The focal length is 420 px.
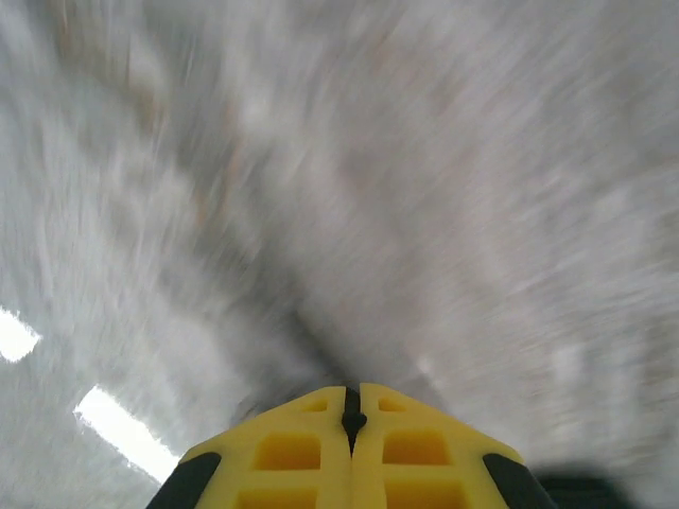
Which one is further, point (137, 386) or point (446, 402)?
point (446, 402)

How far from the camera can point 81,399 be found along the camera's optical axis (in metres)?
0.21

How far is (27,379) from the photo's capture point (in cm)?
20.2

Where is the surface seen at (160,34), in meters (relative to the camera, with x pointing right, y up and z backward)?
(-0.087, 0.105, -0.195)

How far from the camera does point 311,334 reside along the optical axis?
0.776ft

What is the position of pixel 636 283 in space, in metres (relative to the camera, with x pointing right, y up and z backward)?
(0.208, -0.020, -0.293)

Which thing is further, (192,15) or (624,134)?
(624,134)

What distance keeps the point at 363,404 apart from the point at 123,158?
179mm

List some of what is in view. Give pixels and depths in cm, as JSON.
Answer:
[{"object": "table", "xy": [424, 212], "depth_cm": 24.3}]

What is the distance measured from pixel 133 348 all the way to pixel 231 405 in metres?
0.06

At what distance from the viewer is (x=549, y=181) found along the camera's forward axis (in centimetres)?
26.2

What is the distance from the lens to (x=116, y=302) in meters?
0.21

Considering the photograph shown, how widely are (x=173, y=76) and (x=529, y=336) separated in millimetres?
261

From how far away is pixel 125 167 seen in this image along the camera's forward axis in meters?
0.20

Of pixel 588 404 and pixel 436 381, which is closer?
pixel 436 381

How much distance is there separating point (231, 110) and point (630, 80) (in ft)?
0.83

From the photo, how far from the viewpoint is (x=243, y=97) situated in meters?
0.21

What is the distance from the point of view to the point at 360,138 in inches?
8.94
